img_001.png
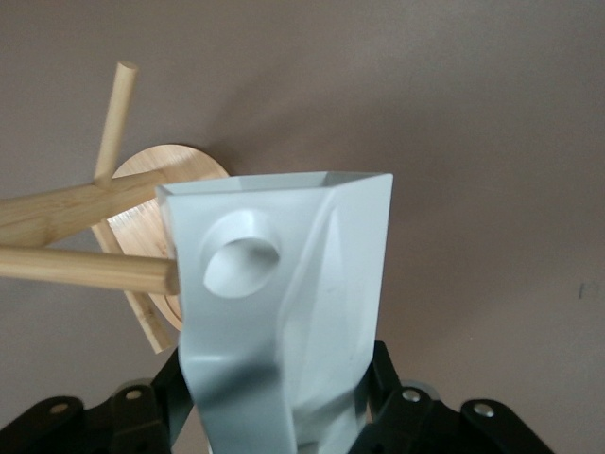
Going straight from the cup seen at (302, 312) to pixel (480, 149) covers 36 cm.
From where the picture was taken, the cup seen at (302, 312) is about 11 cm away.
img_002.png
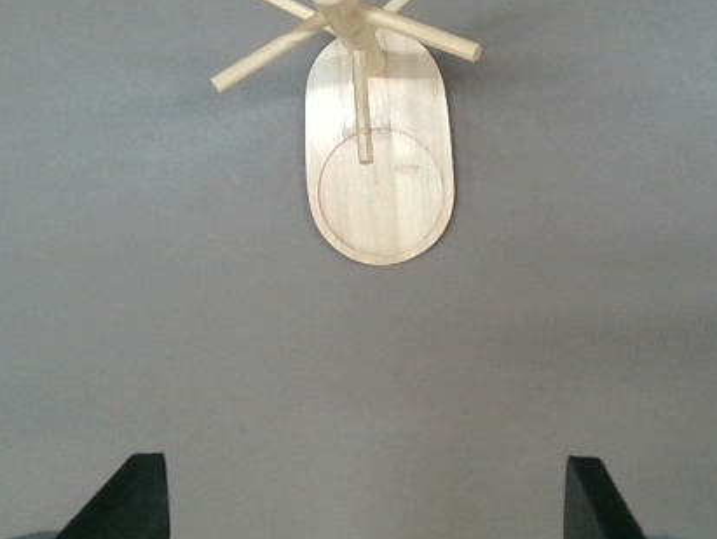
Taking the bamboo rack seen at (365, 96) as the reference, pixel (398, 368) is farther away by 20 cm.
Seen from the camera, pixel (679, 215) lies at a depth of 62 cm.
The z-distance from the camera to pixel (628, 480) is 66 cm.
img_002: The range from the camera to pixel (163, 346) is 69 cm.
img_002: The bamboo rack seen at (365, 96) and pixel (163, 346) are 35 cm apart.
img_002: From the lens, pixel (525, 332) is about 65 cm away.
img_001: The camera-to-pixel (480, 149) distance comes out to 39 cm.
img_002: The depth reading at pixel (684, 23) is 60 cm.
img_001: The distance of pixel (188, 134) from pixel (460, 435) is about 34 cm.
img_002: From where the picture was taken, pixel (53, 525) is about 73 cm away.
